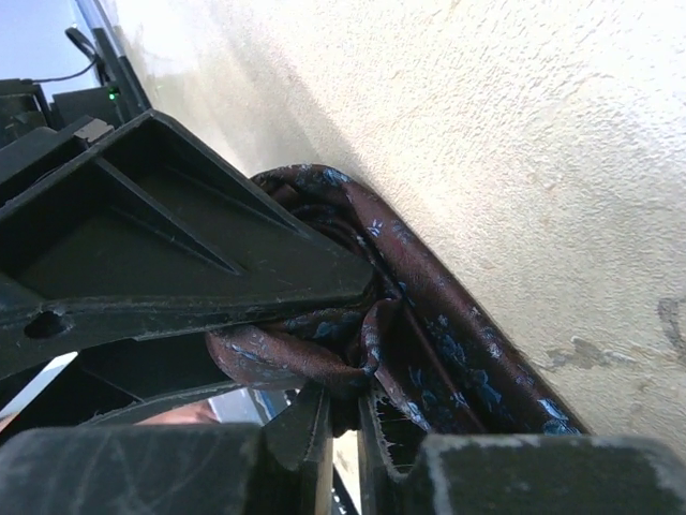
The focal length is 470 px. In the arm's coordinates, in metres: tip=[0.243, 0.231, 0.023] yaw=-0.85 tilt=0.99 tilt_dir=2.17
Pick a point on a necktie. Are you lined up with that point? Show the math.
Necktie: pixel (429, 311)
Going straight down, the gripper lands at: (406, 346)
Offset right in the picture ≈ 0.014 m
Offset up in the picture ≈ 0.030 m
Picture right, in the arm's axes = (cos(yaw), sin(yaw)) = (cos(-0.85), sin(-0.85)) = (0.660, -0.751)
Picture up, in the arm's axes = (-sin(yaw), cos(yaw)) = (0.751, 0.660)
Move = offset right × picture right + offset up × picture up = 0.014 × (0.660, -0.751) + 0.030 × (0.751, 0.660) = (0.032, 0.009) m
New position = tip + move = (0.243, 0.231) + (0.032, 0.009) = (0.275, 0.240) m
Distance to move = √(0.032² + 0.009²) = 0.033 m
Lined up (within 0.02 m)? 0.033 ≥ 0.02, so no
